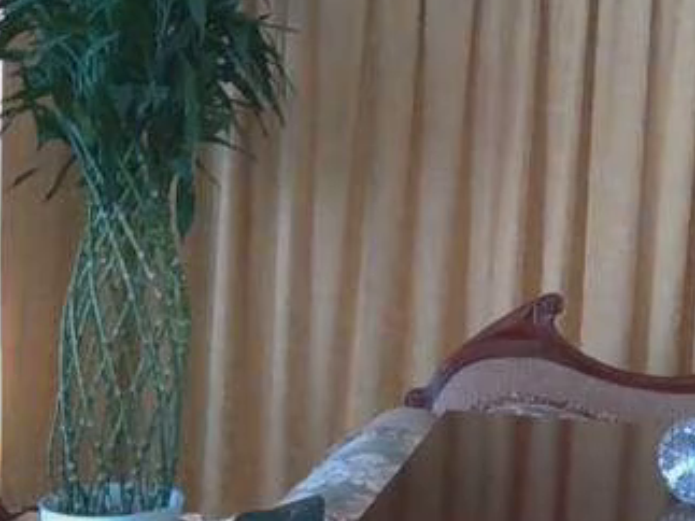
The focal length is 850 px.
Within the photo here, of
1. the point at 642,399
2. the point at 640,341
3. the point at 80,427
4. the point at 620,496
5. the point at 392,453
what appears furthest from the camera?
the point at 640,341

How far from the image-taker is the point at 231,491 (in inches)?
107.18

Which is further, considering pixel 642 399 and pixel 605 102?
pixel 605 102

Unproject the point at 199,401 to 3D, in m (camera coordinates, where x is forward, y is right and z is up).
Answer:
(2.710, -0.451, -0.443)

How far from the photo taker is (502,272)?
2.56m

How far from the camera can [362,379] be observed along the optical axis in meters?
2.68

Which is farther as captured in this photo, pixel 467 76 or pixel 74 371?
pixel 467 76

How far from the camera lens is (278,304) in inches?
106.09

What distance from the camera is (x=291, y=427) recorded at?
2690 millimetres

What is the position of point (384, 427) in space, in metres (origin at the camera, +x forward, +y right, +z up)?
(1.784, 0.080, -0.355)

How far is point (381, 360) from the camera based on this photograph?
2668 mm

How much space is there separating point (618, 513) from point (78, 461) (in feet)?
5.96

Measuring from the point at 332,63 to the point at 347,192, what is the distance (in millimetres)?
398

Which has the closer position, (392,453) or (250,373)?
(392,453)

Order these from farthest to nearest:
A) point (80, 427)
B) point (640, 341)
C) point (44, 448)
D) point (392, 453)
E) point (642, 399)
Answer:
point (44, 448) → point (640, 341) → point (80, 427) → point (642, 399) → point (392, 453)

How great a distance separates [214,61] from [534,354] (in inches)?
39.90

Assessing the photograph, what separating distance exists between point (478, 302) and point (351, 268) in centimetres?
41.3

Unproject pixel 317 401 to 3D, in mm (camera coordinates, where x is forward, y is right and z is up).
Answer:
(2693, -88, -447)

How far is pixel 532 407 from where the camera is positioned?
1.78 m

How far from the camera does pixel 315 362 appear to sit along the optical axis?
2693 mm

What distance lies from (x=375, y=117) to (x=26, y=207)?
1154 millimetres

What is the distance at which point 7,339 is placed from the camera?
2895mm

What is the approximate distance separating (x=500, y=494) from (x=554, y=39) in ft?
7.10
